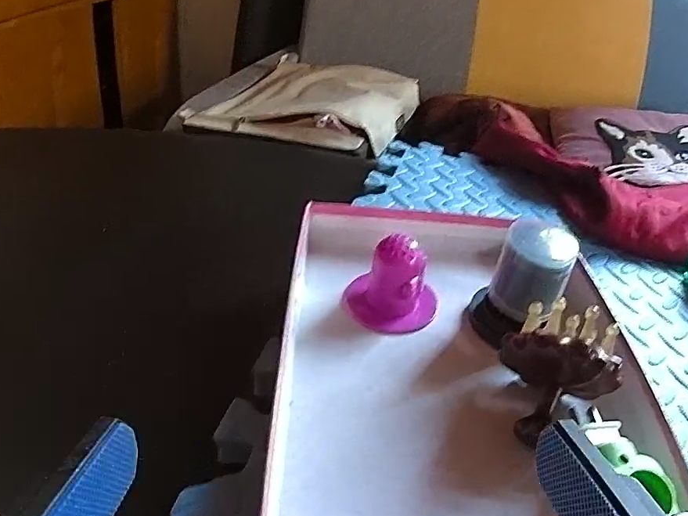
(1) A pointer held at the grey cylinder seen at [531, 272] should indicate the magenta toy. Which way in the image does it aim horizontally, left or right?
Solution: Left.
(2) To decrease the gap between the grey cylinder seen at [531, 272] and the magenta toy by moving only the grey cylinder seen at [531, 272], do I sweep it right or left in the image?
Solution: Left.
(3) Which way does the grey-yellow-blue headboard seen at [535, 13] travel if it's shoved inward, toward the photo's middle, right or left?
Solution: Left.
